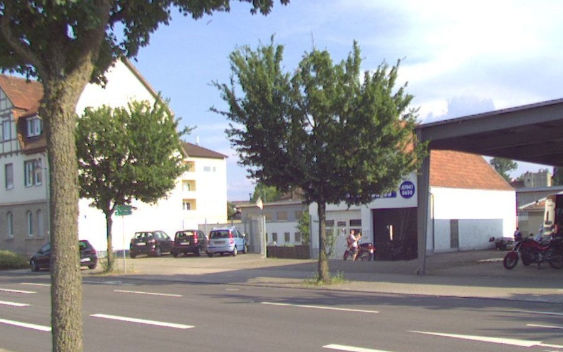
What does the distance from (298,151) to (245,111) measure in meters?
2.13

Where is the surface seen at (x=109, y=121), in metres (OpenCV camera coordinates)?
(-6.94, -2.11, 26.02)

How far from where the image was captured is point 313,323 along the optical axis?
34.7ft

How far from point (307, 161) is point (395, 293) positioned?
5234 mm

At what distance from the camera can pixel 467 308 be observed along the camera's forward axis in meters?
12.4

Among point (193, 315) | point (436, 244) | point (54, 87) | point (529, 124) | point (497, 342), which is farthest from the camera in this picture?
point (436, 244)

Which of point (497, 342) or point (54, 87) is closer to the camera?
point (54, 87)

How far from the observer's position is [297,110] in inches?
727

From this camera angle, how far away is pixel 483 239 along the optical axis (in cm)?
3599

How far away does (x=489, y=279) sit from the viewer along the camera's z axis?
18243 millimetres

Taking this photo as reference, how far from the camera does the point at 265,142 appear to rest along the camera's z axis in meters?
19.9

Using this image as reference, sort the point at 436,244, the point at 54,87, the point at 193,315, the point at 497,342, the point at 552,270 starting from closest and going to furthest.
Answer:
the point at 54,87, the point at 497,342, the point at 193,315, the point at 552,270, the point at 436,244

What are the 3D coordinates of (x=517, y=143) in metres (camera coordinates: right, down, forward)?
(8.52, -1.14, 22.57)

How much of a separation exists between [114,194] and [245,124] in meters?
9.21

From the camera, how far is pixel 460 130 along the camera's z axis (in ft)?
64.9

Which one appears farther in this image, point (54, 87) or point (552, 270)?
point (552, 270)

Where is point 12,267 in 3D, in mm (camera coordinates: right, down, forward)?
(-14035, 4693, 32959)

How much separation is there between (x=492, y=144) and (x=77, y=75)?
20862mm

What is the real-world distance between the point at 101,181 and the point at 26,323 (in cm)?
1576

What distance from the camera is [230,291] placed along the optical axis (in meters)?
18.3

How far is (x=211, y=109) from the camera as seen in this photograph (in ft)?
64.8

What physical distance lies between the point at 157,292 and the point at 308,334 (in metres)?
9.67

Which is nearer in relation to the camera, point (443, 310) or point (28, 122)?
point (443, 310)
